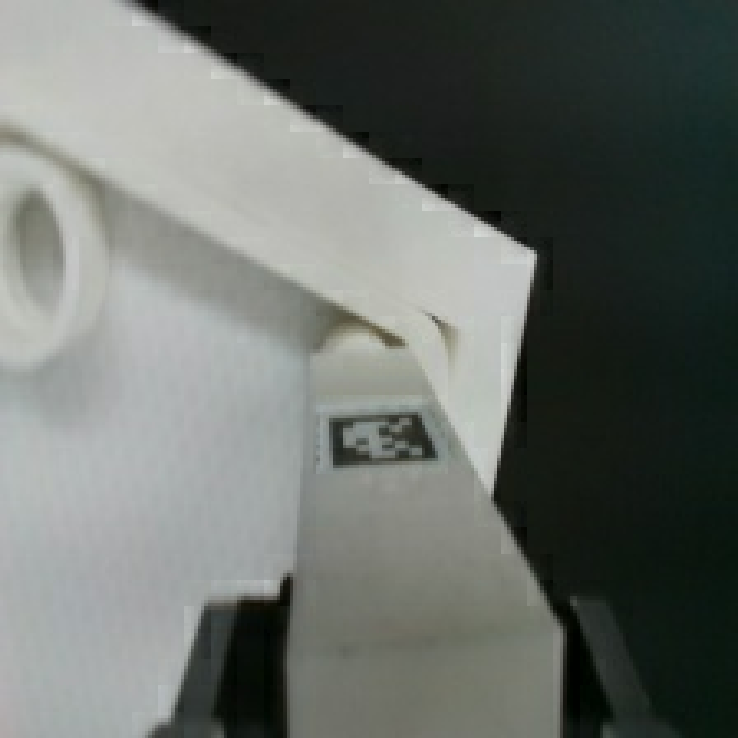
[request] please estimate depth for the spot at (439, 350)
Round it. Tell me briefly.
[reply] The range from the camera to the spot at (439, 350) is 17 cm.
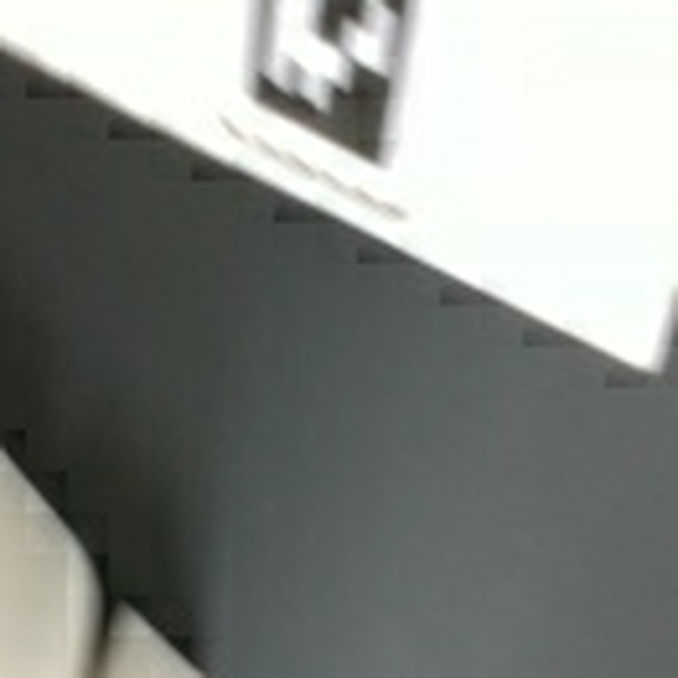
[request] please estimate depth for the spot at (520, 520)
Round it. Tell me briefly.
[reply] The range from the camera to the spot at (520, 520) is 16 cm.
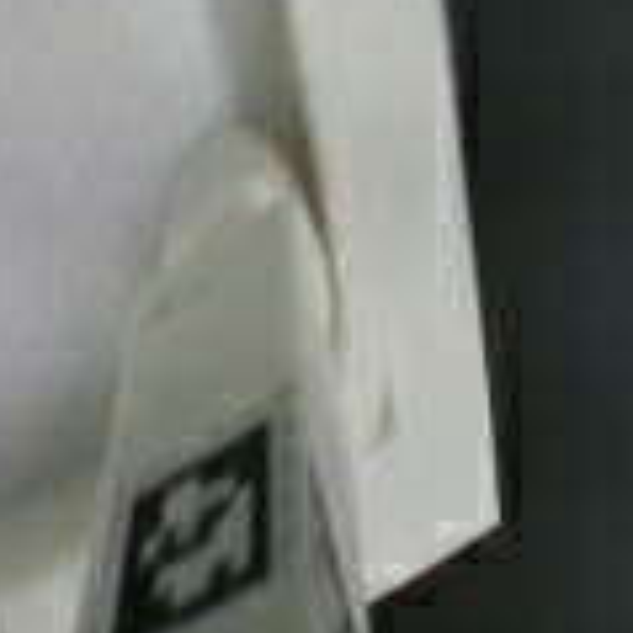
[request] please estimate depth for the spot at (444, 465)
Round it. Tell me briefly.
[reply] The range from the camera to the spot at (444, 465) is 18 cm.
